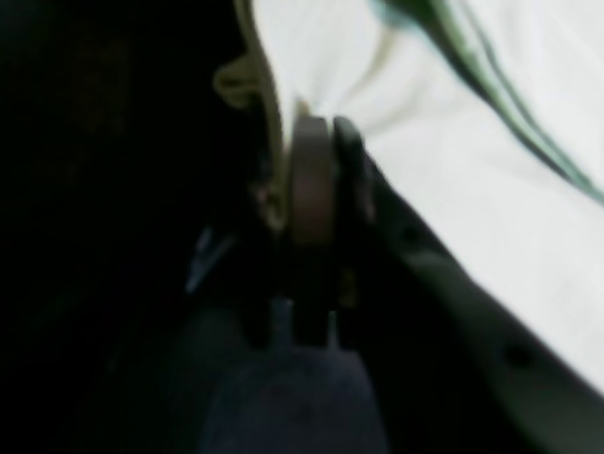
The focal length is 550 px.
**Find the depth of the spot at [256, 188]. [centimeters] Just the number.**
9.2

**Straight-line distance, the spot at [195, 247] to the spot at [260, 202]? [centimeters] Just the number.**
1.6

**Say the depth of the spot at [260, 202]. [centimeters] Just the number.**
9.2

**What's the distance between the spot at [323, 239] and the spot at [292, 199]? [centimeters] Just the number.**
0.9

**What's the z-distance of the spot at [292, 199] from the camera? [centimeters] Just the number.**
9.7

